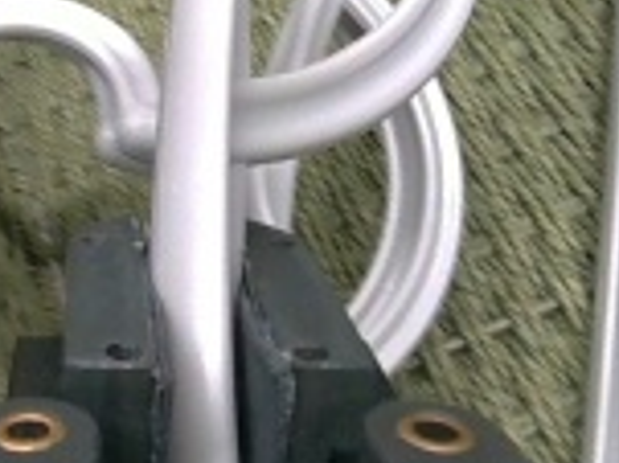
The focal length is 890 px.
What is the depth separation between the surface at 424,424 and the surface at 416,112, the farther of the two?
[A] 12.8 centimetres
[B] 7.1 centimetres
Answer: A
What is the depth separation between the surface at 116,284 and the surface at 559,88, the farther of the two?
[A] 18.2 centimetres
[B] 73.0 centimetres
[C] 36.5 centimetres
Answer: A
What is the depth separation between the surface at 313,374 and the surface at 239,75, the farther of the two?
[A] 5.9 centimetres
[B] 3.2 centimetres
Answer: B
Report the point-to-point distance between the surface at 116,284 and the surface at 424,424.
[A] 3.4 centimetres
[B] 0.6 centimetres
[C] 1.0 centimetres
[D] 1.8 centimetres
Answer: A
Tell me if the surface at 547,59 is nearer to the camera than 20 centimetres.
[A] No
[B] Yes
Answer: A
